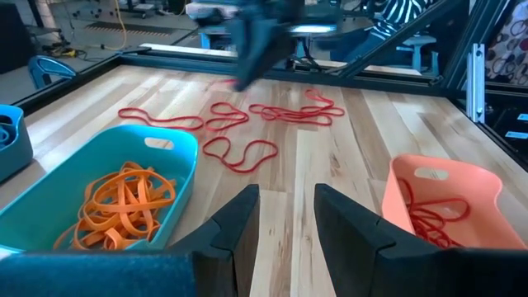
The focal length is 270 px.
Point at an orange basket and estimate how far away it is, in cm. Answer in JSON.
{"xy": [427, 180], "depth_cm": 27.7}
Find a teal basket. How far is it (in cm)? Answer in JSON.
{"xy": [15, 152], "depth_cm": 28.6}
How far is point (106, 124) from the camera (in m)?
0.395
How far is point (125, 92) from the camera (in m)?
0.487
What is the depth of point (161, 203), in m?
0.243
